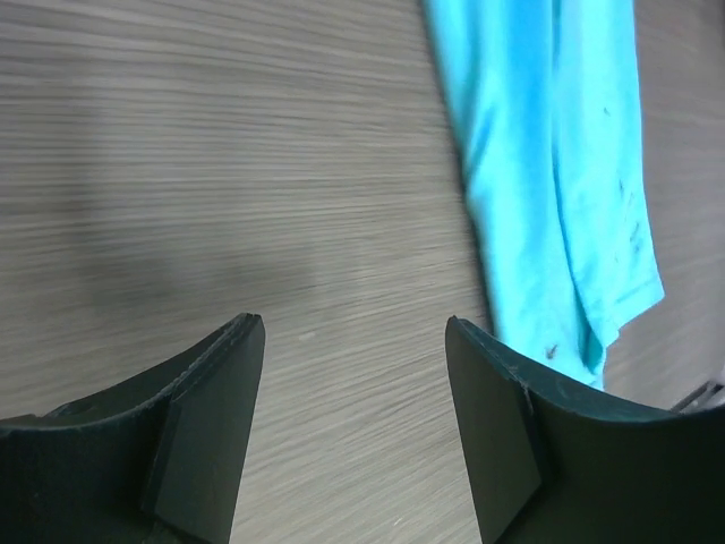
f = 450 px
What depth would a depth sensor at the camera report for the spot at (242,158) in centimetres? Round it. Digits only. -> 16
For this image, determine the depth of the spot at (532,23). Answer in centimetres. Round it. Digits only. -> 22
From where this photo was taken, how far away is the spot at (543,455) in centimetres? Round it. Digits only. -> 7
